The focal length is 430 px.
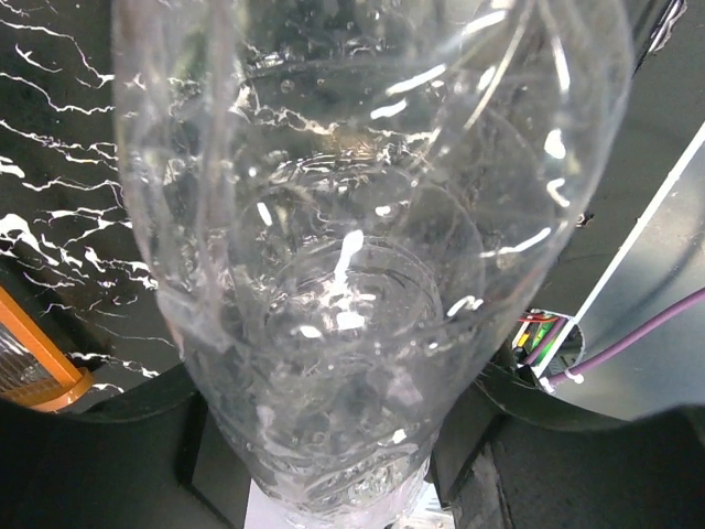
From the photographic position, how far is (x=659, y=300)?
1.138 feet

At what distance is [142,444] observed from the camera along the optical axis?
0.063 meters

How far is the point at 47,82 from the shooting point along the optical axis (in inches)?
10.87

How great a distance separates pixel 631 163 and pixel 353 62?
0.199m

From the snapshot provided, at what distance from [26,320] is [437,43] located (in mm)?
381

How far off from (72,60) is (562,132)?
323 mm

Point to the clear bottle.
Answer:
(353, 277)

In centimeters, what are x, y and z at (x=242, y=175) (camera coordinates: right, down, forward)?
(-7.2, -6.0, 28.0)

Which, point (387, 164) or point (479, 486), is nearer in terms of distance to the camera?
point (479, 486)

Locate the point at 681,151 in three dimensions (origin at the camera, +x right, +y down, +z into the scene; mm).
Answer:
(219, -78, 285)

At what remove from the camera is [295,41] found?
0.258m

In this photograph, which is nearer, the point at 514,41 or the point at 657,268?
the point at 514,41

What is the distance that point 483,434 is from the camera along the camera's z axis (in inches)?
3.22

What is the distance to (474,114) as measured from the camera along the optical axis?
10.79 inches

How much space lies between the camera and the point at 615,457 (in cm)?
4.5

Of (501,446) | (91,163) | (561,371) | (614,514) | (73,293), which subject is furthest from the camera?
(561,371)

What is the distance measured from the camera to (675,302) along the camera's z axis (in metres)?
0.347

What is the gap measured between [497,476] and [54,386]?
437mm
